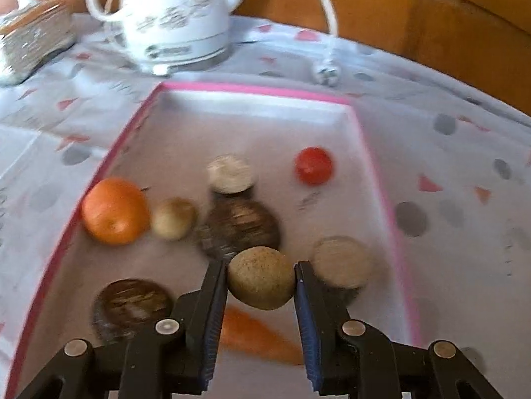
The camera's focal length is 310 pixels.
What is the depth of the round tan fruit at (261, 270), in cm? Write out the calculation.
Real size ≈ 2.4 cm
Edge pixels: (261, 246), (261, 310)
Size in pixels = 310 - 246 = 64 px
Distance = focal length × real size / size in pixels = 310 × 2.4 / 64 = 11.6 cm
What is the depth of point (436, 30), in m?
0.376
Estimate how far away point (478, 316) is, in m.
0.158
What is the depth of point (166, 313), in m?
0.130
